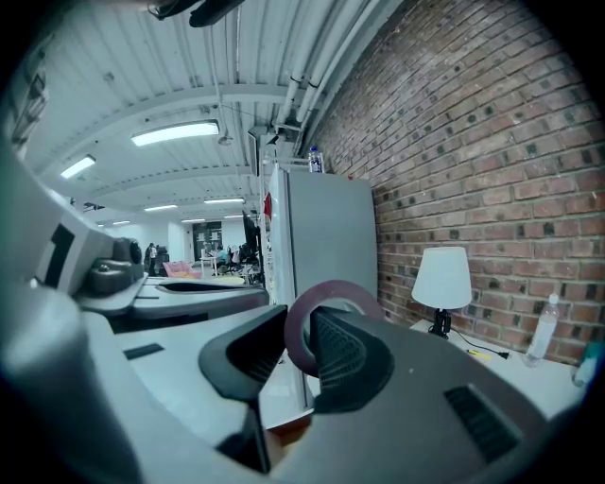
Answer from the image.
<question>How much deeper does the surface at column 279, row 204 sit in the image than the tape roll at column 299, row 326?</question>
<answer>506 millimeters</answer>
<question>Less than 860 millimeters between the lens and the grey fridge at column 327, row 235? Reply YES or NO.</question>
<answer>YES</answer>
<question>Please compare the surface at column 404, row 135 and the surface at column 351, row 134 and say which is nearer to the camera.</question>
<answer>the surface at column 404, row 135</answer>
